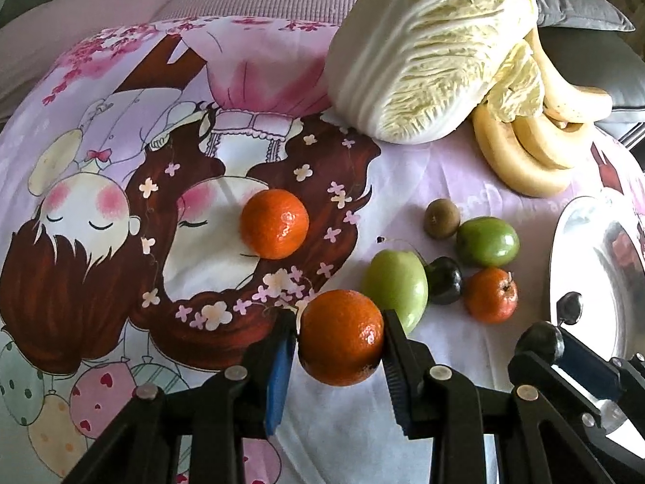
Q: To reach the brown fruit at [442, 218], which way would the orange tangerine at [341, 337] need to slide across the image, right or left?
1: left 2: right
A: 2: right
Q: Which way, left or right, should the orange tangerine at [341, 337] be dragged across the image to reach the dark cherry?
1: right 2: left
A: 1: right
Q: Is the orange tangerine at [341, 337] too wide to fit in a gripper that opens to 2 cm?
1: Yes 2: No
A: 1: Yes
Q: On screen, must the brown fruit at [442, 218] move down or up to reach the small tangerine at [490, 295]?
1: down 2: up
A: 1: down
Q: If the brown fruit at [442, 218] is the reference, is the orange tangerine at [341, 337] farther from the camera or closer?
1: farther 2: closer
A: 2: closer
Q: Picture-wise, is the brown fruit at [442, 218] up or down from the orange tangerine at [341, 337]?
1: up 2: down
A: 1: up
Q: left or right: which way does the orange tangerine at [341, 337] go to reach the small tangerine at [490, 295]?
1: left 2: right
A: 2: right
Q: which direction in depth does the orange tangerine at [341, 337] travel to get to the dark cherry: farther from the camera or closer to it?
1: farther 2: closer
A: 1: farther
